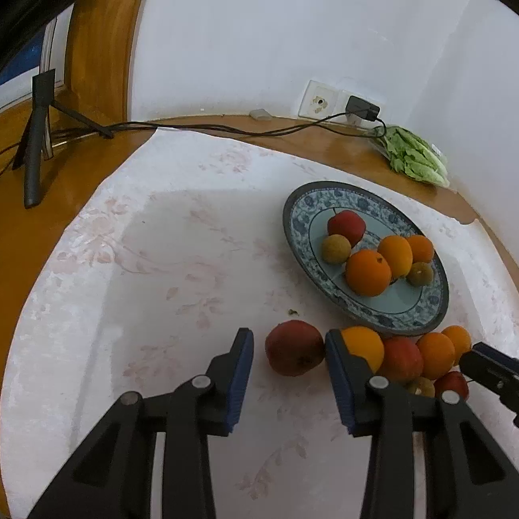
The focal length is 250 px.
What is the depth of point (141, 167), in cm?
20.1
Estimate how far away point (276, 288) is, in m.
0.166
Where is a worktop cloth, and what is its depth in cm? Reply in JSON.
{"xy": [137, 279], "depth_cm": 13.5}
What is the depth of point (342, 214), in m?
0.189
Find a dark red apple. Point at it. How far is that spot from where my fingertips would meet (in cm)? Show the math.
Where the fingertips would meet: pixel (286, 336), depth ≈ 13.1 cm
Dark red apple: pixel (294, 347), depth ≈ 11.4 cm
Ahead = object depth - fingertip depth = 11.4 - 13.1 = -1.7 cm
Right of the fingertips ≈ 0.4 cm
Down from the fingertips ≈ 0.1 cm
Total distance = √(ahead² + right² + down²) = √((-1.7)² + 0.4² + 0.1²) = 1.7 cm
